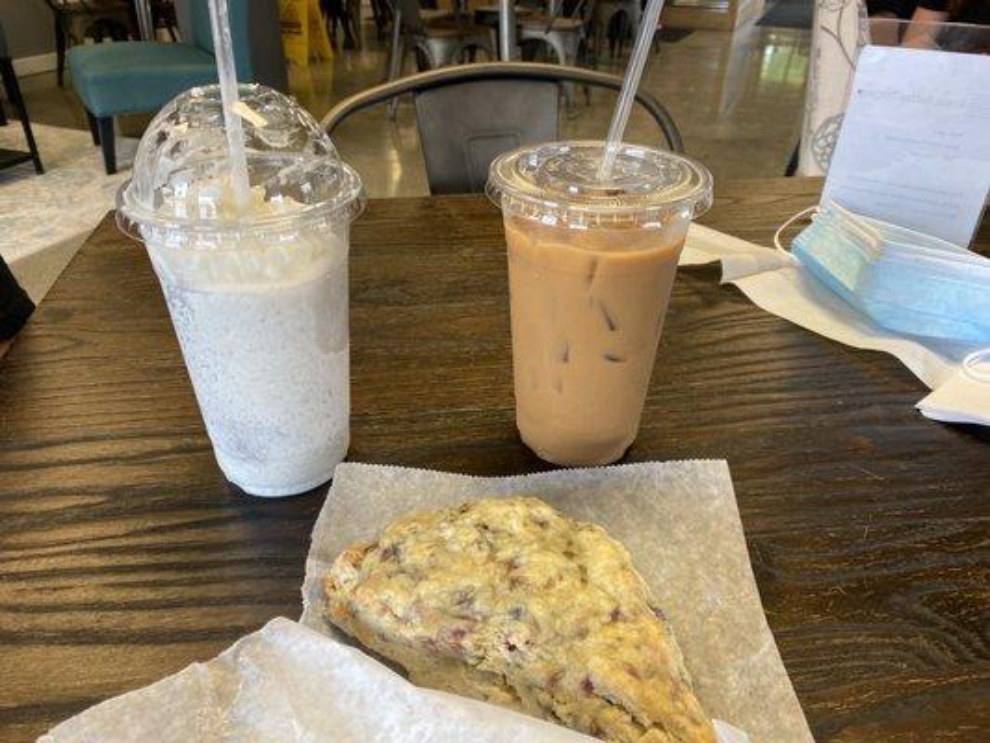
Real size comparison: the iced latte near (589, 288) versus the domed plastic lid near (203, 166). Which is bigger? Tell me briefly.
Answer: The iced latte, by longest dimension.
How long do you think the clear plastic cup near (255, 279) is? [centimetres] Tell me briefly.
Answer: About 17.4 cm, I think.
